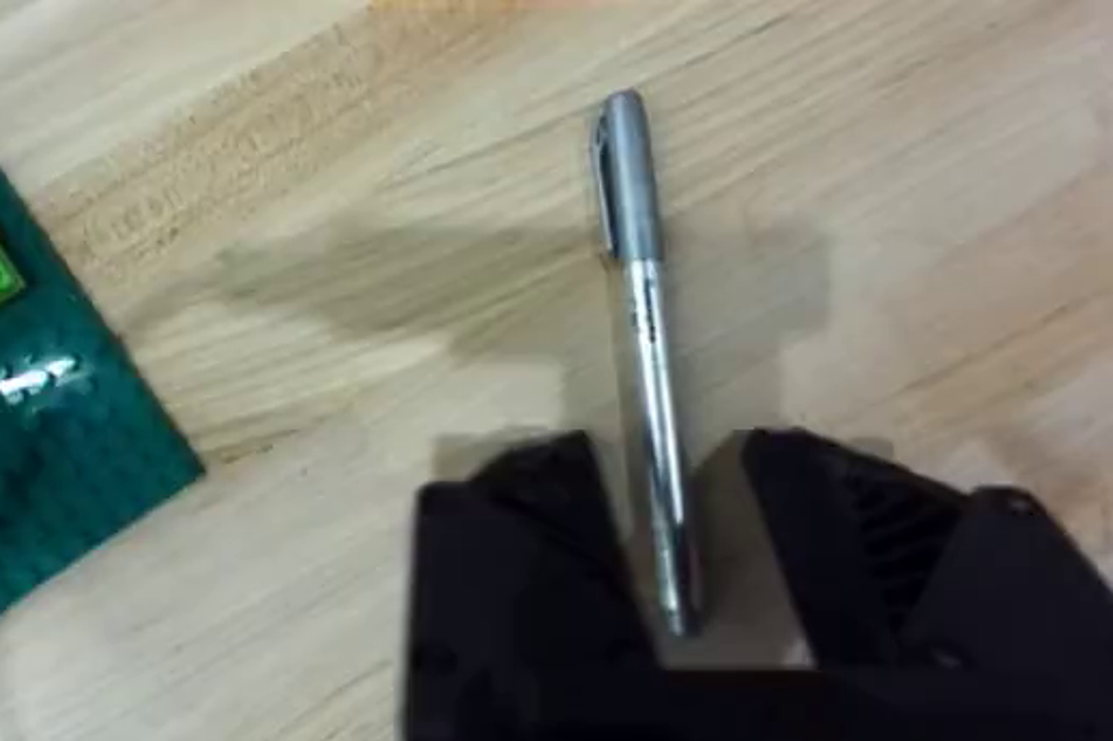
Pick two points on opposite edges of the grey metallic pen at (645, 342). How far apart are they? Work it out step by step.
Real size ≈ 14.0 cm
Endpoints: (614, 95), (683, 634)
Apparent size = √((683 - 614)² + (634 - 95)²) = 543 px
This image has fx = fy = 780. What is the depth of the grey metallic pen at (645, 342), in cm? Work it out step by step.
Depth = focal length · real size / apparent size = 780 · 14.0 / 543 = 20.1 cm
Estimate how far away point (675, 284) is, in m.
0.211
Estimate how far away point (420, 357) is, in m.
0.210
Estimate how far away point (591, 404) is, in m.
0.210
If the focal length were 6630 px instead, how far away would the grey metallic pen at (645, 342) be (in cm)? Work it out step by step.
Depth = focal length · real size / apparent size = 6630 · 14.0 / 543 = 170.9 cm
